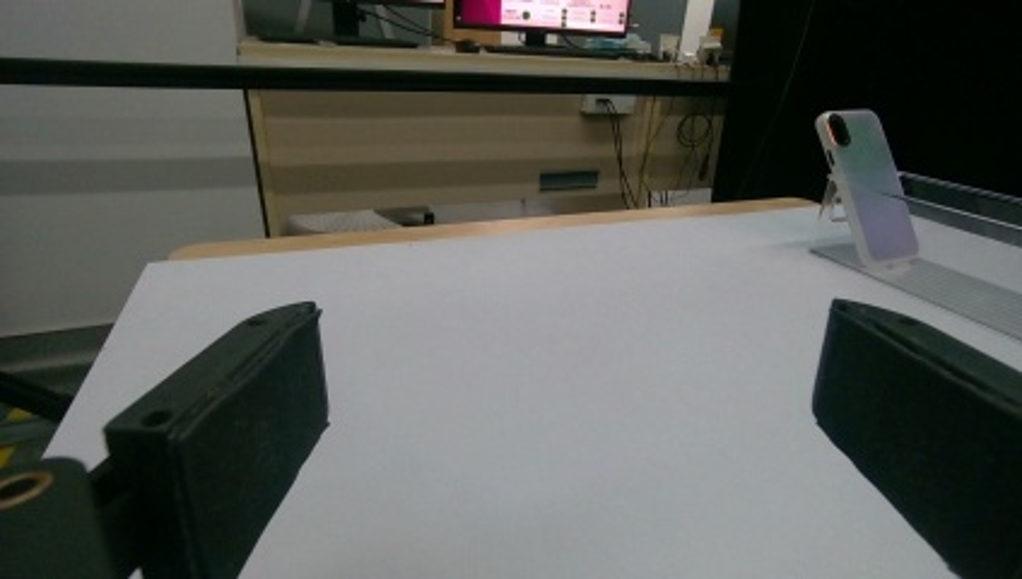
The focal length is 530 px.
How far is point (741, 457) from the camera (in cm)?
24.0
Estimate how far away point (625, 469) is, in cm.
22.9
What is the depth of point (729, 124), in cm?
152.9
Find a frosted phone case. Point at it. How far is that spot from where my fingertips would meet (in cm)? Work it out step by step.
Where the fingertips would meet: at (556, 324), depth ~ 11.4 cm
Frosted phone case: at (864, 172), depth ~ 46.7 cm
Ahead = object depth - fingertip depth = 46.7 - 11.4 = 35.3 cm
Right of the fingertips ~ 30.7 cm
Down from the fingertips ~ -11.3 cm
Straight-line distance = sqrt(ahead**2 + right**2 + down**2) = sqrt(35.3**2 + 30.7**2 + (-11.3)**2) = 48.1 cm
